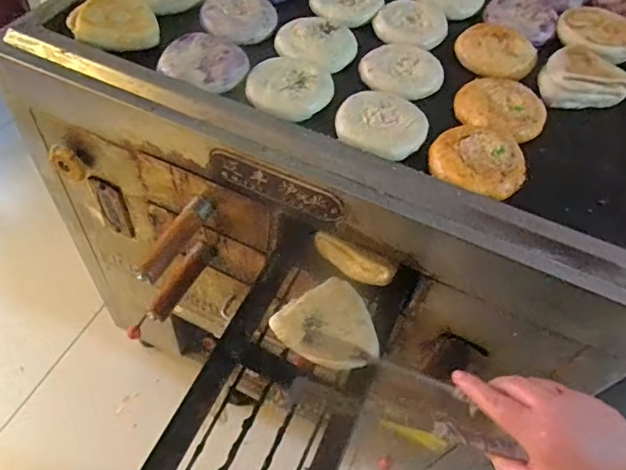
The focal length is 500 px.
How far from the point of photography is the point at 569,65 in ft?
2.133

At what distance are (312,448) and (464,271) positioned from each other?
249 millimetres

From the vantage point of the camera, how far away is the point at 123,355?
4.332 ft

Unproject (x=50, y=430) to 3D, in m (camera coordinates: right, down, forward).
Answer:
(-0.658, 0.490, 1.221)

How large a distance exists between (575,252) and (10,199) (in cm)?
197.1

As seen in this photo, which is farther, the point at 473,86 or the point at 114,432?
the point at 114,432

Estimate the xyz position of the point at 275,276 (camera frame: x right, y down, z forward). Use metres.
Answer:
(-0.049, 0.054, 0.642)

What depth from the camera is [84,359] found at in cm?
129.5

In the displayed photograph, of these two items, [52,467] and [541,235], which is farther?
[52,467]

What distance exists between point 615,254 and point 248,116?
0.401m

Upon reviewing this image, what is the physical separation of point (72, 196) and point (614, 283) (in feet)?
2.546

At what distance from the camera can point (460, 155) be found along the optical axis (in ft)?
1.779

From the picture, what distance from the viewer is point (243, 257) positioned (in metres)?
0.707

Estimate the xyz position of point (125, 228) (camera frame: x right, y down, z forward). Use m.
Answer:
(-0.311, -0.011, 0.811)

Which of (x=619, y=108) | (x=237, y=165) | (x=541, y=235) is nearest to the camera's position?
(x=541, y=235)

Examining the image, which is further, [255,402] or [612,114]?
[612,114]

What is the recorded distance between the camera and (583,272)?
493mm

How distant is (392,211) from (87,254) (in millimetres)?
698

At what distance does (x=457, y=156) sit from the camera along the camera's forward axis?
1.777 ft

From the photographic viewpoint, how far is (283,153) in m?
0.551

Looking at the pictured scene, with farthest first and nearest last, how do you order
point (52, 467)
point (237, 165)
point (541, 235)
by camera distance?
1. point (52, 467)
2. point (237, 165)
3. point (541, 235)

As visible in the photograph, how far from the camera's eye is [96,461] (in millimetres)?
1226

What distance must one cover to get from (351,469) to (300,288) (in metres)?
0.838
